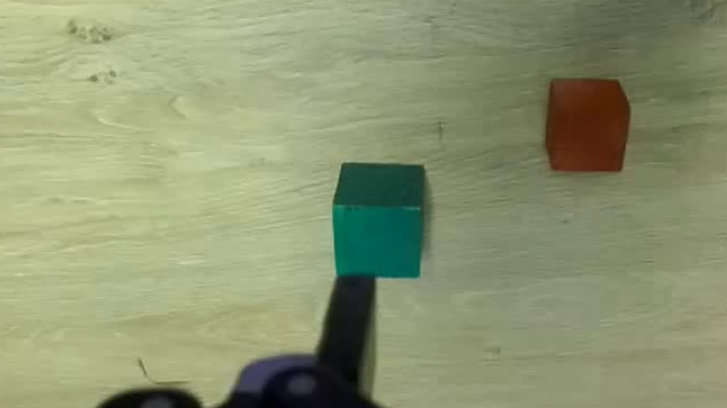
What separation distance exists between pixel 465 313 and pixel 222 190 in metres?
0.179

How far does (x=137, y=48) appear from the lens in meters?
0.472

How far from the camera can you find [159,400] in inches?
4.34

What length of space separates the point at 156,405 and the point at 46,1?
40.4 centimetres

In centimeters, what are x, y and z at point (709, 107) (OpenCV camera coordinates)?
(19.7, -5.5, 45.8)

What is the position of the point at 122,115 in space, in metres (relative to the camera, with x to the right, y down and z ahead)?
(-0.139, -0.051, 0.494)

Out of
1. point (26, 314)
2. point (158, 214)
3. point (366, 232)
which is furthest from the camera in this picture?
point (26, 314)

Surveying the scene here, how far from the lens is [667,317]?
0.541m

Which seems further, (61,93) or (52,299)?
(52,299)

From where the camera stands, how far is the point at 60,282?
56.5cm

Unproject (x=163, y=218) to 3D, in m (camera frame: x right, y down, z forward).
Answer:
(-0.125, 0.010, 0.531)

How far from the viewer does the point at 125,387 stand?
61.3cm

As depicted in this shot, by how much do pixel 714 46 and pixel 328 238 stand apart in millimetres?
255

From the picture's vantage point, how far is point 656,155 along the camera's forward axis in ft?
1.565

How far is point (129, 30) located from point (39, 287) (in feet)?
0.663

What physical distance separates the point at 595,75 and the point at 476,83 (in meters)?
0.067

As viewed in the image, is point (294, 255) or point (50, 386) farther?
point (50, 386)

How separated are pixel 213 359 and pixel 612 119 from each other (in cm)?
32.6

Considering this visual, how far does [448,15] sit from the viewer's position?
445 millimetres

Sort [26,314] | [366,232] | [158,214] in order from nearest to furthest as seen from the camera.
[366,232]
[158,214]
[26,314]

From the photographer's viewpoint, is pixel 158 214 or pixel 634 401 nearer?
pixel 158 214

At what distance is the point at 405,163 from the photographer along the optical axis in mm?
493

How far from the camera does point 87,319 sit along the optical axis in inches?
22.90
